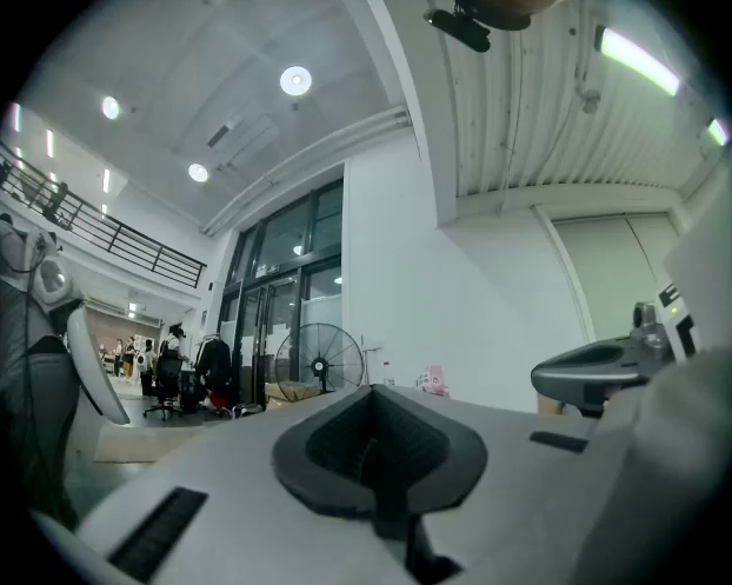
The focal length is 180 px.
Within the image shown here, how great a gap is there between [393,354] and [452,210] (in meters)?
1.462

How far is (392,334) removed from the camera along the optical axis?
5.223 ft

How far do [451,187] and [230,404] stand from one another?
4.270 metres

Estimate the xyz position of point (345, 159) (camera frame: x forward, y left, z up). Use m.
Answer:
(2.887, 0.393, 2.510)

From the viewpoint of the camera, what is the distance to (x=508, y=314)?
1.239m

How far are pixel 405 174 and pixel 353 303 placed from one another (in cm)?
188.7

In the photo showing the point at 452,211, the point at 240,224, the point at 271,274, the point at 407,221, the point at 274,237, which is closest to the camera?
the point at 452,211

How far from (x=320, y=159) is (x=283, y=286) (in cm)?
265.1

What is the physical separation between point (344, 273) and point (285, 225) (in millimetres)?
2544

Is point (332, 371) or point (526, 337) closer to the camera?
point (526, 337)

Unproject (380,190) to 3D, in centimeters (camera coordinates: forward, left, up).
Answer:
(223.0, -19.8, 140.4)

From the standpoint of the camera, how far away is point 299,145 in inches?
117.02

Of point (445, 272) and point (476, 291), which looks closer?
point (476, 291)

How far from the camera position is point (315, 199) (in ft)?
11.094

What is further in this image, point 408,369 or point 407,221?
point 407,221

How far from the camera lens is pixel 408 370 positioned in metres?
1.440

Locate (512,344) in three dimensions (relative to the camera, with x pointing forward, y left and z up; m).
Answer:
(1.163, -1.187, -0.419)

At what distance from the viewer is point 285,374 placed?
224.9 cm

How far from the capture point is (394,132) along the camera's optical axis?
255.5 centimetres

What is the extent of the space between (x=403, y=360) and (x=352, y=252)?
131.7 cm

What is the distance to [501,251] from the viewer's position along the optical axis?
1.401 meters

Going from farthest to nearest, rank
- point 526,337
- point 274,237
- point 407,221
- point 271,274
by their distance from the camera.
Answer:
1. point 274,237
2. point 271,274
3. point 407,221
4. point 526,337

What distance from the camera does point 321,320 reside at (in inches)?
92.40
